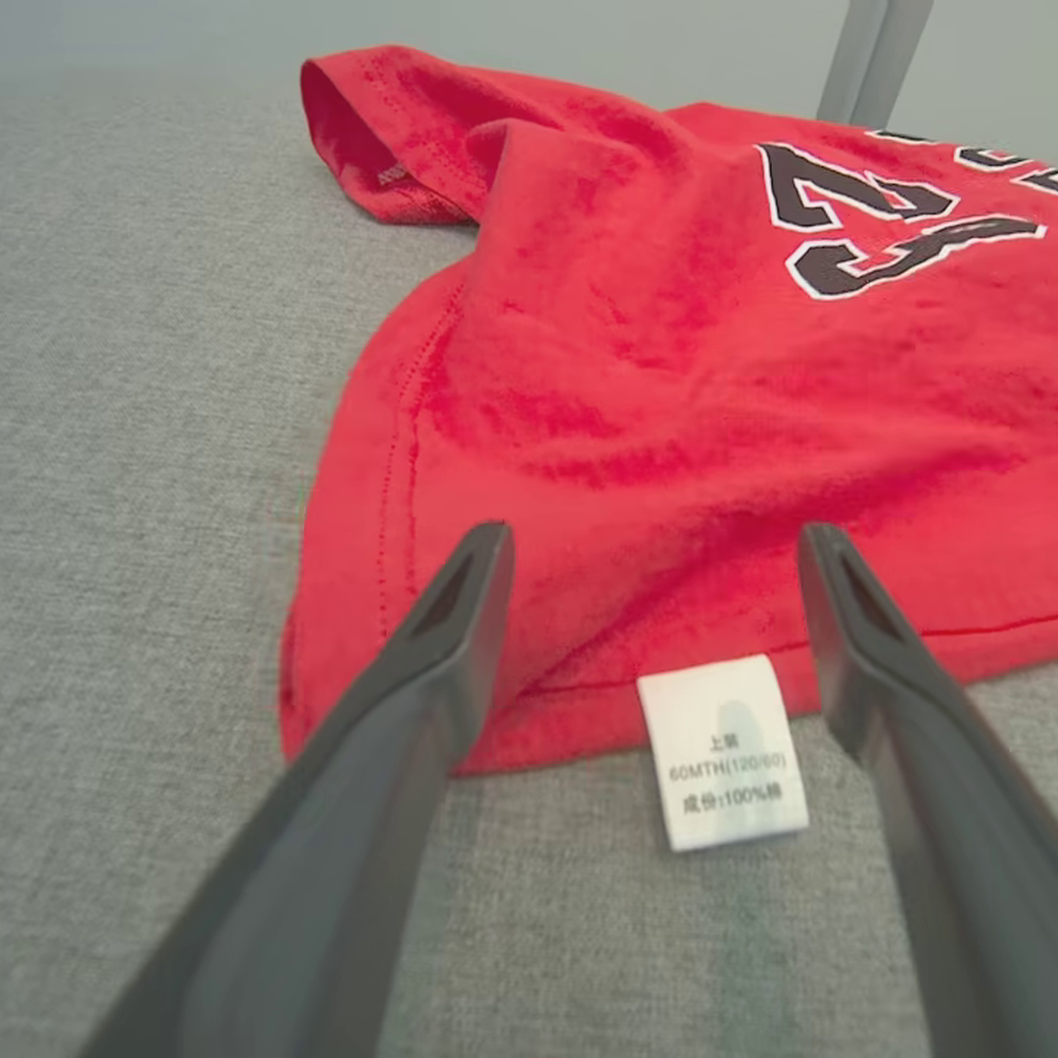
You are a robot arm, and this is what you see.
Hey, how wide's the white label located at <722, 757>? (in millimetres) Approximately 25 millimetres
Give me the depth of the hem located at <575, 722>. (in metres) Approximately 0.132 metres
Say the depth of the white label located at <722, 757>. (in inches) Approximately 5.0 inches
